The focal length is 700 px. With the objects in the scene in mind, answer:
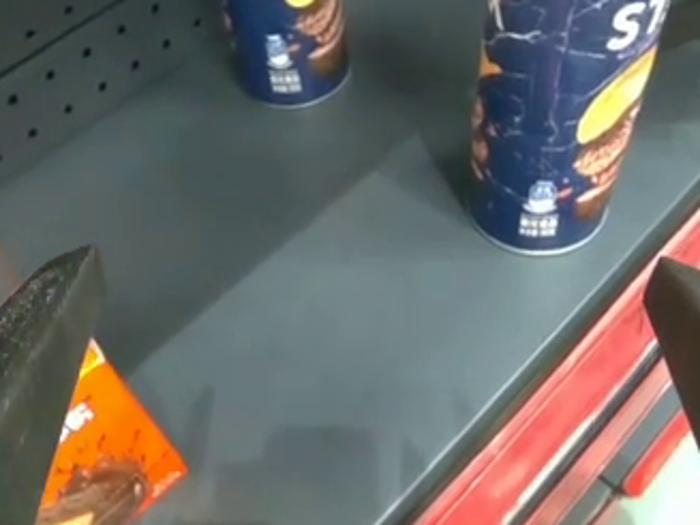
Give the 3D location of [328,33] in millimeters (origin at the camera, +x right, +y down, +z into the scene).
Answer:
(-11, -122, 389)

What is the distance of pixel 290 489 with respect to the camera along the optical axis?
279mm

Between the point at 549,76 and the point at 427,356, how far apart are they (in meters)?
0.125

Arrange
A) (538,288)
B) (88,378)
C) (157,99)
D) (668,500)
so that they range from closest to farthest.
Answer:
(88,378) < (538,288) < (157,99) < (668,500)

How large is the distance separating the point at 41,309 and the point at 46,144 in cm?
34.5

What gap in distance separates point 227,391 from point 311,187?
0.410 feet

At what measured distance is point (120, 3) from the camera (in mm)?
400

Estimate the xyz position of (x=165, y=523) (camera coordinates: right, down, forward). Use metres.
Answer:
(-0.073, 0.105, 0.273)

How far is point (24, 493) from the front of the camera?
8.8 centimetres

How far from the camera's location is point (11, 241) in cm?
37.4

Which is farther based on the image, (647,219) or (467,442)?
(647,219)

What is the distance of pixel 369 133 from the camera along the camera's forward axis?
0.402 m

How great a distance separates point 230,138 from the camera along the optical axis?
40.7cm

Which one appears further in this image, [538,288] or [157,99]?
[157,99]

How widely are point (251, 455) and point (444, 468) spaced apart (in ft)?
0.261

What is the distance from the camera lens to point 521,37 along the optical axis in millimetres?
257

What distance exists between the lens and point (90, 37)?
0.396 meters

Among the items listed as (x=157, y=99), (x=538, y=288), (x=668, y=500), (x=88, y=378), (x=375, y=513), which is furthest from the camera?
(x=668, y=500)

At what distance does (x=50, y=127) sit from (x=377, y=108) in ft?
0.621

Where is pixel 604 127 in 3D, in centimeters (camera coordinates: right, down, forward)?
(9.9, -5.2, 28.2)

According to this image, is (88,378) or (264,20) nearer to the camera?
(88,378)

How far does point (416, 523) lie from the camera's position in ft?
0.886

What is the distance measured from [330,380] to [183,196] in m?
0.140
